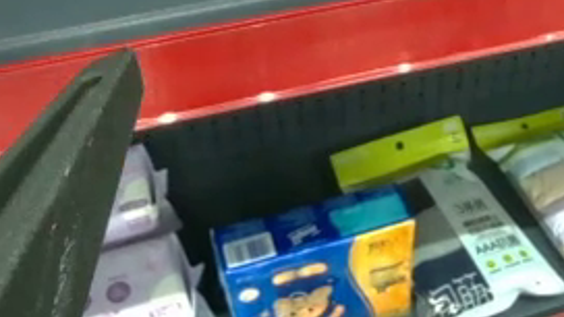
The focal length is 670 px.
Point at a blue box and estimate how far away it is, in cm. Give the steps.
Location: (318, 260)
Opposite edges: (227, 296), (411, 248)
Apparent span = √((411 - 227)² + (296 - 248)²) = 190 px
Real span ≈ 15.7 cm
Depth = focal length · real span / apparent span = 670 · 15.7 / 190 = 55.4 cm
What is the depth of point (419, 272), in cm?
64.4
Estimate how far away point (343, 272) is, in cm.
56.2
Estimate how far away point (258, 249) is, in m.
0.534
